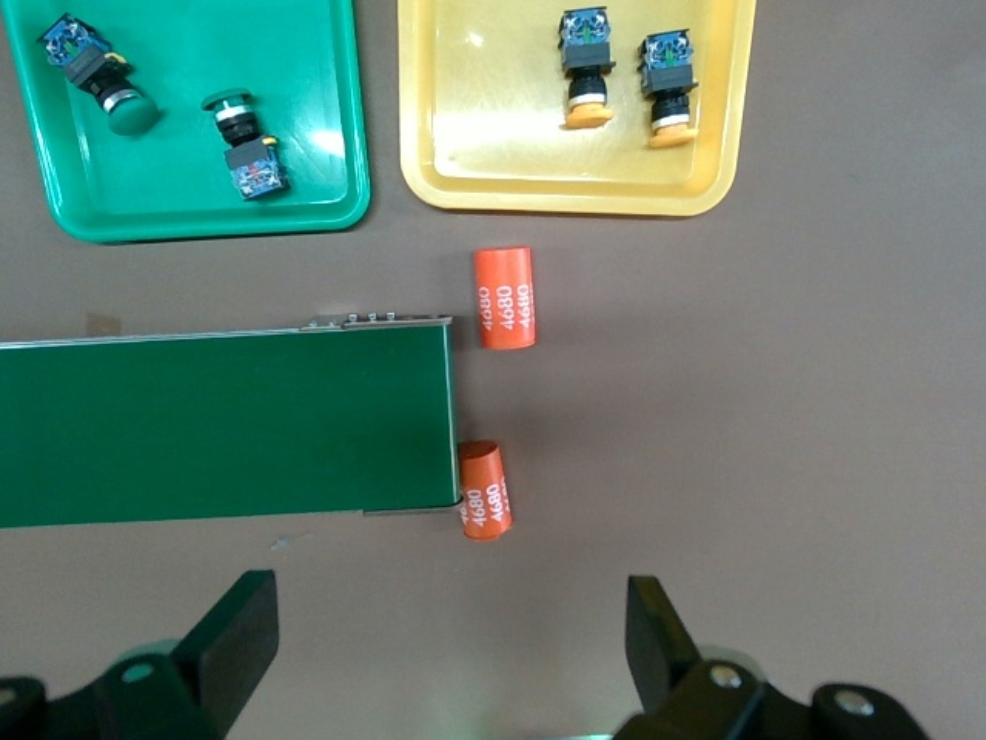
* **required lateral move for the orange cylinder seen at (504, 278):** Right
* **the orange cylinder seen at (504, 278) vertical offset from gripper line, gripper frame:** Up: 0.098 metres
